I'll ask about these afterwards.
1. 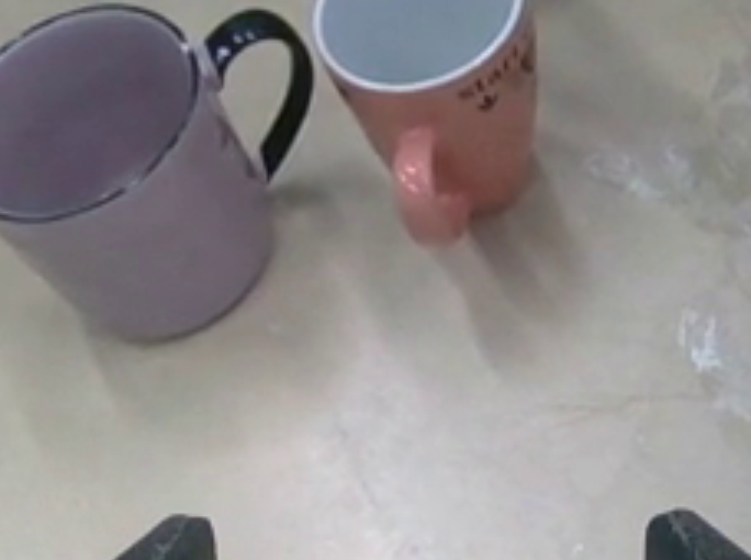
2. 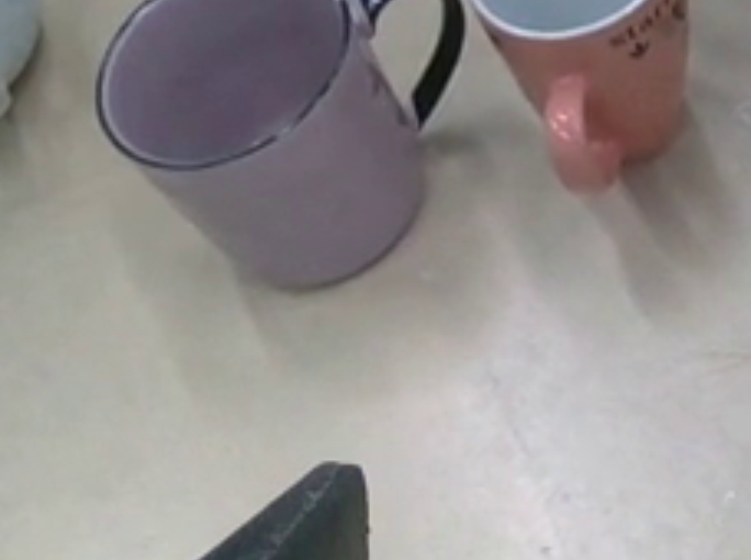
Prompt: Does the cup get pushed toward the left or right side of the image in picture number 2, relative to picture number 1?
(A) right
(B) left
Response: (A)

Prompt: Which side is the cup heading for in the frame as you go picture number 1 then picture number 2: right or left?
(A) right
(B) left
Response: (A)

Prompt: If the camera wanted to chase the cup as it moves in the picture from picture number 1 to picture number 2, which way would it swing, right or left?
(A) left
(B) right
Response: (B)

